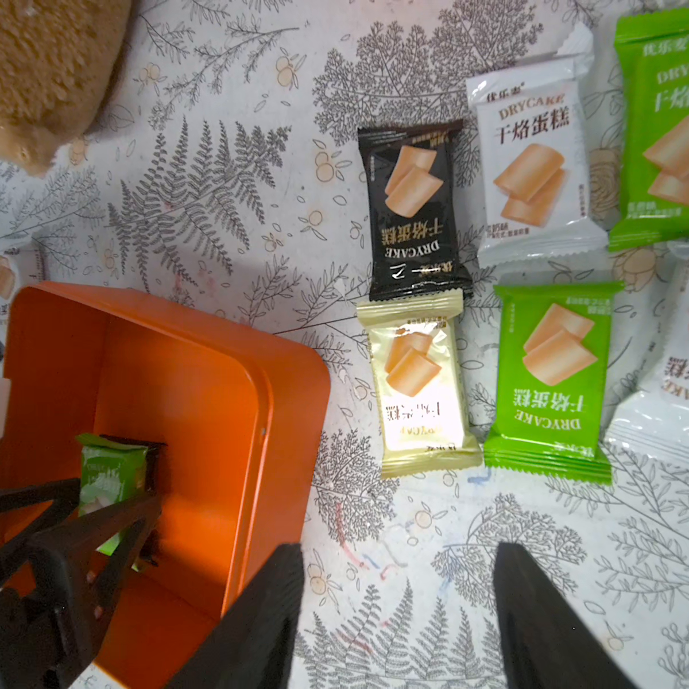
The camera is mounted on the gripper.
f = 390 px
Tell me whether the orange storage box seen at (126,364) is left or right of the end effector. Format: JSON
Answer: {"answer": "left"}
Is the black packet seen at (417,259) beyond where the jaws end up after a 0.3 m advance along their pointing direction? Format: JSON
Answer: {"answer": false}
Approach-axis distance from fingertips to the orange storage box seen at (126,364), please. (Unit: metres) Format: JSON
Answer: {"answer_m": 0.174}
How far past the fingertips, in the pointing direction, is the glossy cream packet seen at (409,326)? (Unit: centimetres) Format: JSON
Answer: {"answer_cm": 10.7}
